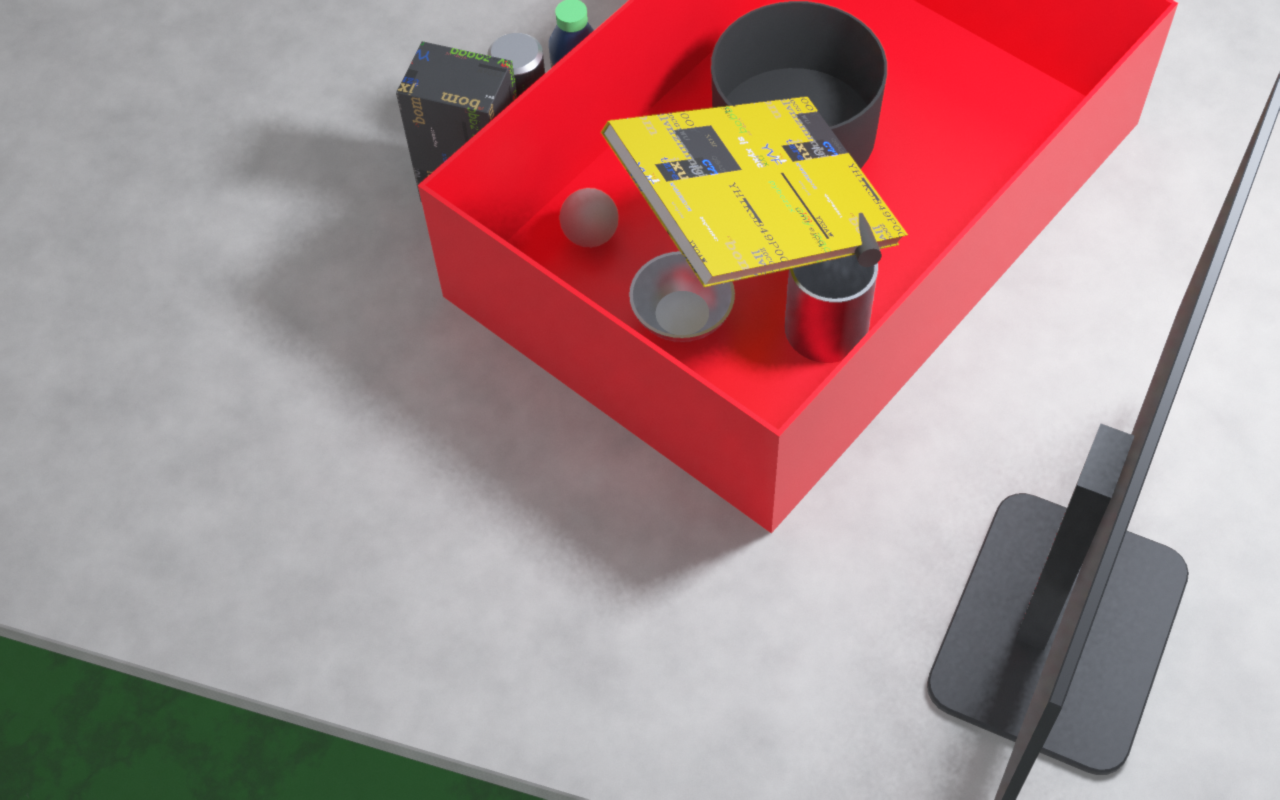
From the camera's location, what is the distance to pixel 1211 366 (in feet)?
5.12

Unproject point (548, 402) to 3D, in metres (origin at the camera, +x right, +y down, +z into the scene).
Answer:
(-0.084, 0.002, 1.561)

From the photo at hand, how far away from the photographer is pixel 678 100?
1.74m

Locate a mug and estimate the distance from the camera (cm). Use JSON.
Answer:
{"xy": [827, 318], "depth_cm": 150.9}

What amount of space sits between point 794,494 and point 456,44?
65.2 cm

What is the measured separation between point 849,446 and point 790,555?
4.83 inches

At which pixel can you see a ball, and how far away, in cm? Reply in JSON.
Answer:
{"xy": [589, 217], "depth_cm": 160.4}

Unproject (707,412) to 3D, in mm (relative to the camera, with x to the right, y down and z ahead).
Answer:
(56, 10, 1400)

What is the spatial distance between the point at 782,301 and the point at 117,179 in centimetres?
68.5

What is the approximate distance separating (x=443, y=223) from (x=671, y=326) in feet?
0.79

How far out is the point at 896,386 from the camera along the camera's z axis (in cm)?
154.0

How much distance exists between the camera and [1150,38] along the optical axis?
155.9cm

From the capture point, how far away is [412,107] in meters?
1.56

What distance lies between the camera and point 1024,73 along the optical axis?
1748 mm

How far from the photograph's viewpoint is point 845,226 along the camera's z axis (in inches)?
58.65

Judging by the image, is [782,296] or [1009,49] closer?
[782,296]

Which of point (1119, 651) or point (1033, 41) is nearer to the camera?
point (1119, 651)

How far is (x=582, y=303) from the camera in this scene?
141.8 cm

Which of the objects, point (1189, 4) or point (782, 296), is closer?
point (782, 296)
